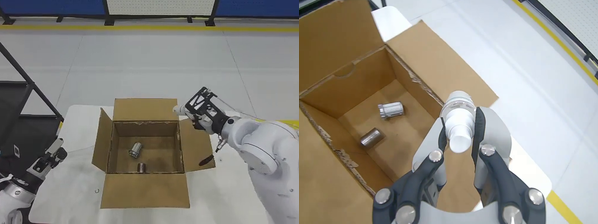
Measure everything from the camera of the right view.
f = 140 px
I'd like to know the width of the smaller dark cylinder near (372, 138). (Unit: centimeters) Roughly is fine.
4 cm
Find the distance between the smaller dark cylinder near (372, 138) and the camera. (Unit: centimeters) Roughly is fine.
39 cm
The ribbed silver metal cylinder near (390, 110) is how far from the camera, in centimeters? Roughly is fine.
41 cm
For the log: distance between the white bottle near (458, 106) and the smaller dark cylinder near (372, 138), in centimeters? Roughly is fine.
37 cm
